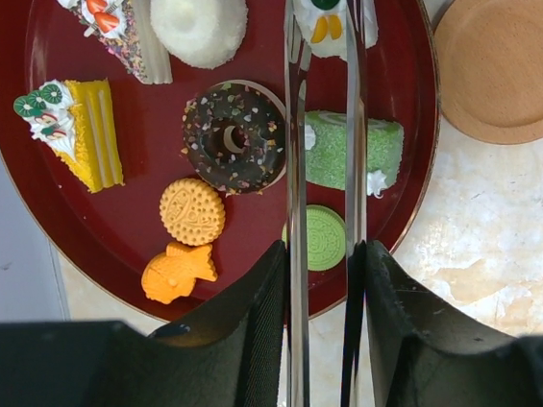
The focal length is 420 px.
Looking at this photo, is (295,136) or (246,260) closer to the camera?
(295,136)

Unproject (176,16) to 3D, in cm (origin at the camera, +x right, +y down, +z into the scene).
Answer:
(-5.2, -10.4, 23.6)

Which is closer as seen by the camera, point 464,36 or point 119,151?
point 464,36

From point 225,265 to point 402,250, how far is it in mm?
129

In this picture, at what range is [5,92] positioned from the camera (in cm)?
31.4

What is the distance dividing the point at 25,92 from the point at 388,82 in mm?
260

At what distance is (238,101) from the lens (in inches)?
9.31

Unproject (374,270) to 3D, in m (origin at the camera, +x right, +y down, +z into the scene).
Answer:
(0.029, 0.018, 0.113)

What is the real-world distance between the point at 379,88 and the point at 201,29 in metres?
0.106

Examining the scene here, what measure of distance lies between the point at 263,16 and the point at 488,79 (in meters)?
0.136

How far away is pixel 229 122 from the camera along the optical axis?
251mm

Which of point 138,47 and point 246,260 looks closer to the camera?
point 138,47

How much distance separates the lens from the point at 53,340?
36 millimetres

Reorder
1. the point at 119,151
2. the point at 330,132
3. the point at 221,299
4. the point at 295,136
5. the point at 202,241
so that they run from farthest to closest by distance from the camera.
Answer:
the point at 119,151, the point at 202,241, the point at 330,132, the point at 295,136, the point at 221,299

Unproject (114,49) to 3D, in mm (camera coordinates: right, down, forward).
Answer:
(-90, -90, 254)

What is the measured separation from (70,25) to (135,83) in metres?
0.059

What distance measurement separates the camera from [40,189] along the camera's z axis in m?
0.332

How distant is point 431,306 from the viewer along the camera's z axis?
0.277 feet

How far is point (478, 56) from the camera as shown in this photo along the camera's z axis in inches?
8.26

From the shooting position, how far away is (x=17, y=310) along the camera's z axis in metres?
0.415

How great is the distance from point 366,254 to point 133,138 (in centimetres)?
23.0

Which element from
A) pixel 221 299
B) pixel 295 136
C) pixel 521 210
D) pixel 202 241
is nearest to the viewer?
pixel 221 299

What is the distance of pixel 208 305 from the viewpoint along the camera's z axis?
9.2cm
